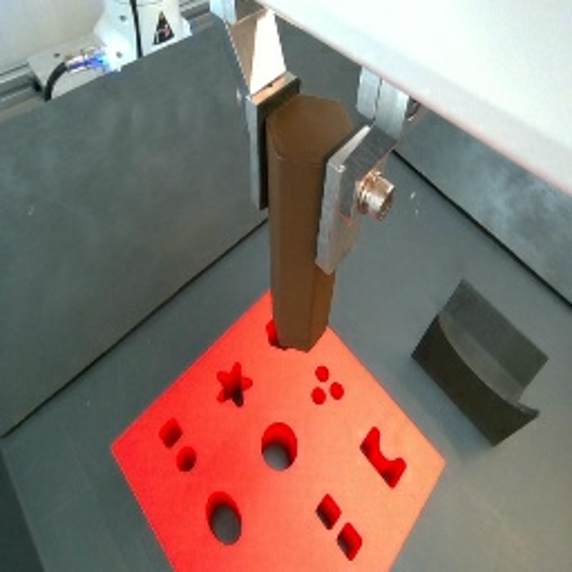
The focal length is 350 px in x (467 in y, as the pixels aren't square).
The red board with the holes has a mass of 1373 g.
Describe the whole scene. A metal gripper holds a brown, faceted peg upright over a red board with holes of various shapes, including a star, ovals and small circles. A dark block with a curved face lies on the grey surface to the right. Grey panels stand behind, and part of a white machine with a warning label is visible at the top left.
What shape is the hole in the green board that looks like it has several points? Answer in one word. Star, though the board is red, not green.
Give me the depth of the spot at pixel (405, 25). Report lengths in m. around 0.070 metres
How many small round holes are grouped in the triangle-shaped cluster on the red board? Three small holes
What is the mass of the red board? The red board has a mass of 1373 g.
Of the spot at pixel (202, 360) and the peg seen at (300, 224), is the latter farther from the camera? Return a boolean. false
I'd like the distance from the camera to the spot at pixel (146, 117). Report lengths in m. around 0.411 metres
